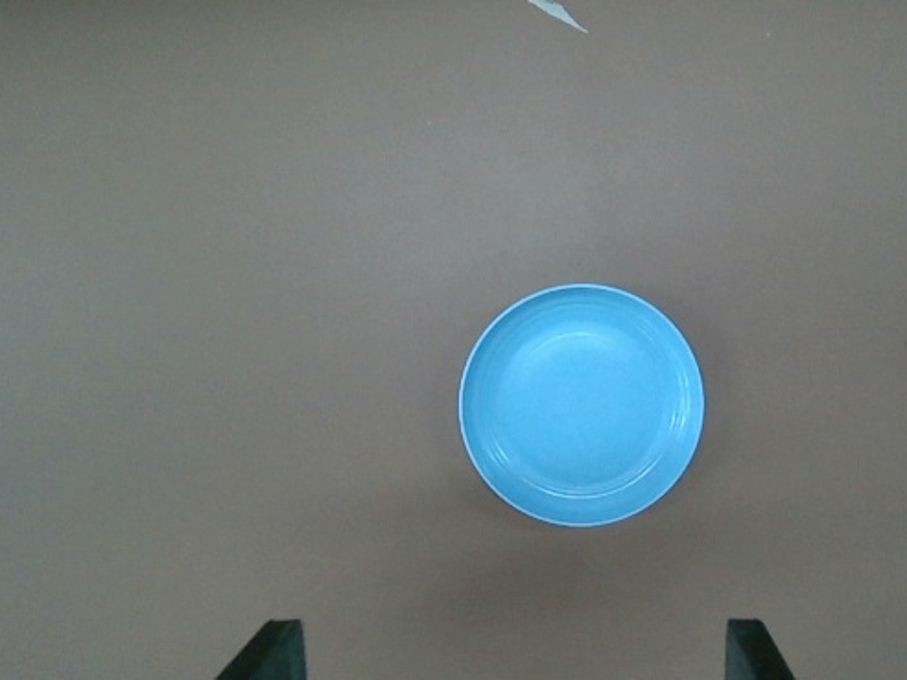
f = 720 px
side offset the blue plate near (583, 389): right 2.7 cm
